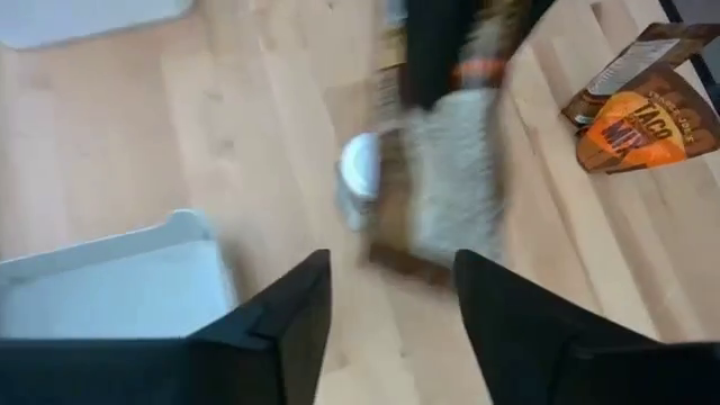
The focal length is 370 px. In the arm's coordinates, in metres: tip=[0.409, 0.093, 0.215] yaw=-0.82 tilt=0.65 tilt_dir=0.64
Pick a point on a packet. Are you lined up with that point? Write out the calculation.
Packet: at (654, 129)
Where the gripper would land if lowered straight down: (355, 301)
Gap right in the picture ~ 0.246 m
Gap up in the picture ~ 0.135 m
Picture right, in the arm's axes = (cos(yaw), sin(yaw)) = (cos(-0.82), sin(-0.82)) = (0.682, -0.731)
Picture up, in the arm's axes = (-sin(yaw), cos(yaw)) = (0.731, 0.682)
Move = gap right * picture right + gap up * picture up = 0.246 * (0.682, -0.731) + 0.135 * (0.731, 0.682) = (0.266, -0.088) m
Target = tip + move = (0.409, 0.093) + (0.266, -0.088) = (0.675, 0.005) m
Distance to move = sqrt(0.266**2 + (-0.088)**2) = 0.280 m
Lined up (within 0.02 m)? 0.280 >= 0.02, so no
